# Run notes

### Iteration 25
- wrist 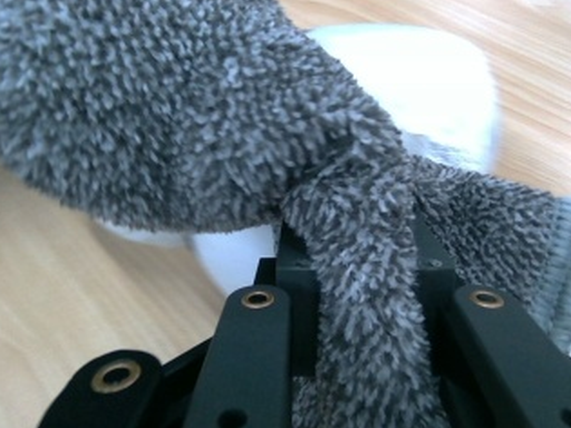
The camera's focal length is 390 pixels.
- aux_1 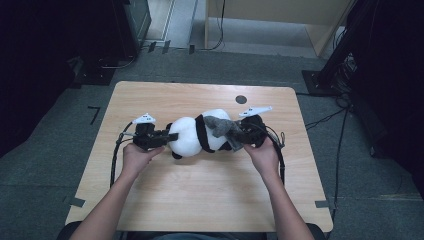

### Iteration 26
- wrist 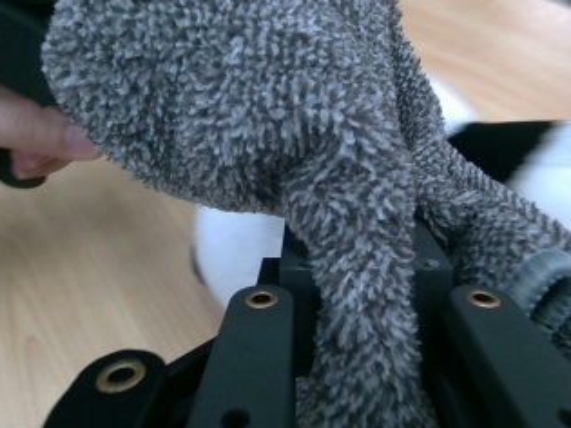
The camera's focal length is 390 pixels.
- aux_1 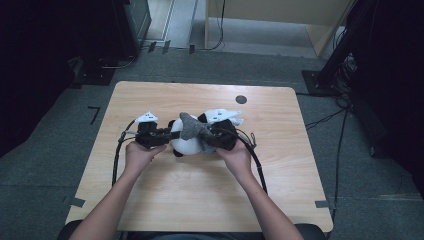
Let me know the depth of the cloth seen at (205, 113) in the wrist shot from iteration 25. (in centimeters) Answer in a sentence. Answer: In camera coordinates, the cloth seen at (205, 113) in the wrist shot from iteration 25 has a depth of 8.5 cm.
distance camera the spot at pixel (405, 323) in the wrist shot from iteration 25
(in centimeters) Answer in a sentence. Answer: The z-distance from the camera to the spot at pixel (405, 323) in the wrist shot from iteration 25 is 7.1 cm.
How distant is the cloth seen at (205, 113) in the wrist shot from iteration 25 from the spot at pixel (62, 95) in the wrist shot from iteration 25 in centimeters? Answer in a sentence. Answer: The straight-line distance between the spot at pixel (62, 95) in the wrist shot from iteration 25 and the cloth seen at (205, 113) in the wrist shot from iteration 25 is 3.0 cm.
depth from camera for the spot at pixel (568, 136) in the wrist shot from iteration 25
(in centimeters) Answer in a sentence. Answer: Along the camera's viewing axis, the spot at pixel (568, 136) in the wrist shot from iteration 25 is 24.1 cm out.
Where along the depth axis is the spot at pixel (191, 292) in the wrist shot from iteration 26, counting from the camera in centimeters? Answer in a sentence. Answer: The z-distance from the camera to the spot at pixel (191, 292) in the wrist shot from iteration 26 is 23.0 cm.
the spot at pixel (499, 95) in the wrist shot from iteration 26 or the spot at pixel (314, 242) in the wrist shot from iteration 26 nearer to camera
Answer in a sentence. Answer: In the depth comparison of the spot at pixel (499, 95) in the wrist shot from iteration 26 and the spot at pixel (314, 242) in the wrist shot from iteration 26, the closer one is the spot at pixel (314, 242) in the wrist shot from iteration 26.
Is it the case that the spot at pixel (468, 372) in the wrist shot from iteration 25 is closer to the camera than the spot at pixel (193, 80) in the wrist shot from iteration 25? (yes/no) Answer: Yes
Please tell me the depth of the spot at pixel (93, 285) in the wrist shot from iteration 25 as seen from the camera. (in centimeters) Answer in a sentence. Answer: The estimated depth of the spot at pixel (93, 285) in the wrist shot from iteration 25 from the camera is 25.0 cm.
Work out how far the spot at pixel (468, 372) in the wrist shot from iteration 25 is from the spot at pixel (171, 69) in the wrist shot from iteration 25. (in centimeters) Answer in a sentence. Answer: Measured in 3D, the distance from the spot at pixel (468, 372) in the wrist shot from iteration 25 to the spot at pixel (171, 69) in the wrist shot from iteration 25 is 8.2 cm.
